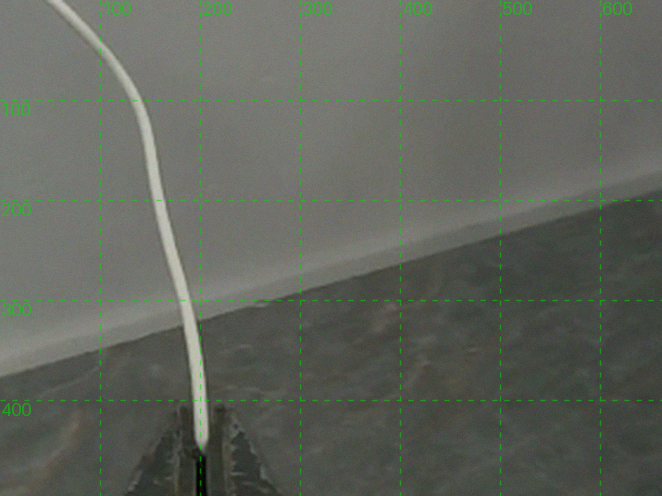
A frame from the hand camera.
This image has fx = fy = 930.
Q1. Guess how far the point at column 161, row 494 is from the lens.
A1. approximately 104 millimeters

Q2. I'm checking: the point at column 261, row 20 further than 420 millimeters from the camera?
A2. yes

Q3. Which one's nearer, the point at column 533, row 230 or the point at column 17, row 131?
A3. the point at column 17, row 131

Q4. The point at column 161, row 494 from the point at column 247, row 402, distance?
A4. approximately 628 millimeters

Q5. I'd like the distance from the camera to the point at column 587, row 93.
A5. approximately 829 millimeters

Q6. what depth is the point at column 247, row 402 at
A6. approximately 723 millimeters

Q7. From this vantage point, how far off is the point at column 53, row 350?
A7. approximately 762 millimeters

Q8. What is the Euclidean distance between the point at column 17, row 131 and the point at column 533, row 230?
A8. approximately 460 millimeters

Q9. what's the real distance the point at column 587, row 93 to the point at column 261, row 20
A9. approximately 315 millimeters

